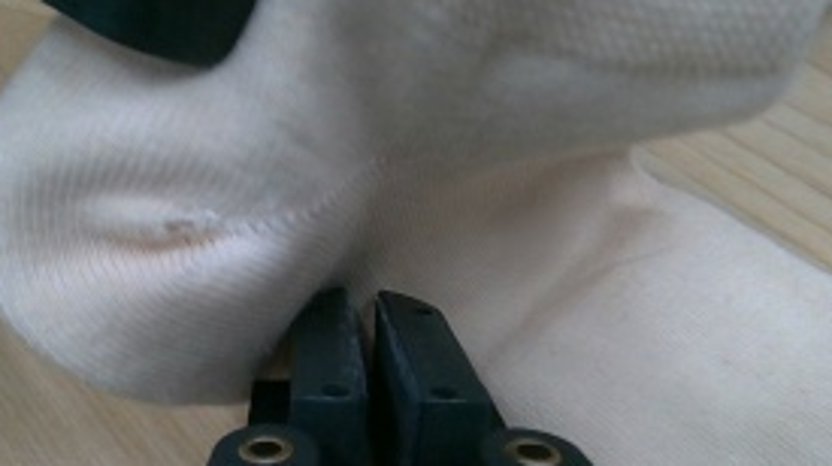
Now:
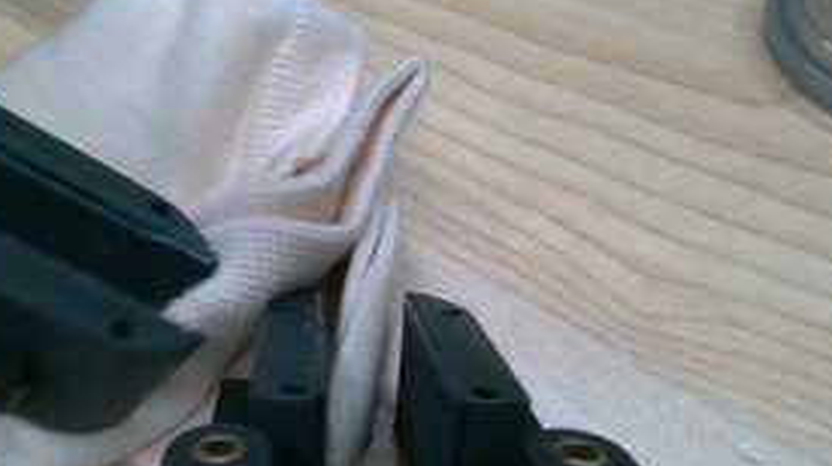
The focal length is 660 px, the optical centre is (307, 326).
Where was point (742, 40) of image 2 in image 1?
out of view
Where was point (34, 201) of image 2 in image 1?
moved
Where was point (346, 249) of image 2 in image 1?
moved
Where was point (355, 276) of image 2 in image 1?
moved
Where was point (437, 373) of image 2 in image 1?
on the gripper
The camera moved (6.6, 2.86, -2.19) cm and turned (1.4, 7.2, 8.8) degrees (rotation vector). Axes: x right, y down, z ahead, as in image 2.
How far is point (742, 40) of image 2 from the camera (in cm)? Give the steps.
Same point in image 1: out of view, so can't triangulate
Estimated depth ≈ 15.0 cm
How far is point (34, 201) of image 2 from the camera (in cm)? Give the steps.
Same point in image 1: it moved, so can't triangulate
Estimated depth ≈ 8.3 cm
